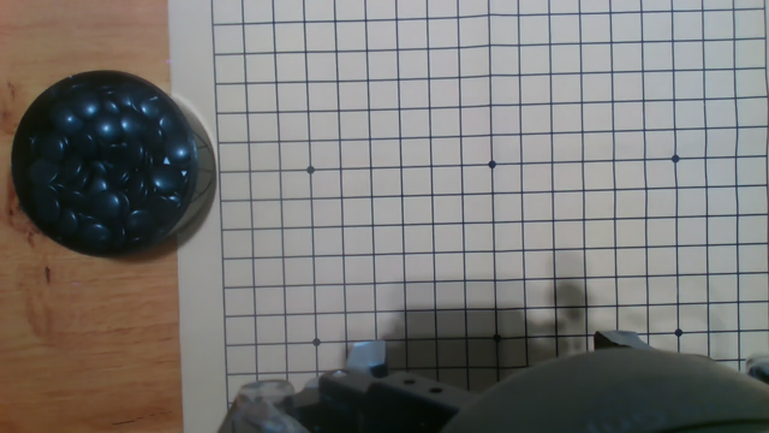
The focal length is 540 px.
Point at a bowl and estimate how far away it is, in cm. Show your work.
Pixel: (113, 167)
Opposite edges: (49, 87), (168, 237)
Apparent size = √((168 - 49)² + (237 - 87)²) = 191 px
Real size ≈ 13.3 cm
Depth = focal length × real size / apparent size = 540 × 13.3 / 191 = 37.6 cm
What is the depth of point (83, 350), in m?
0.432
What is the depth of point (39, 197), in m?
0.387
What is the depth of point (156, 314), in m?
0.431
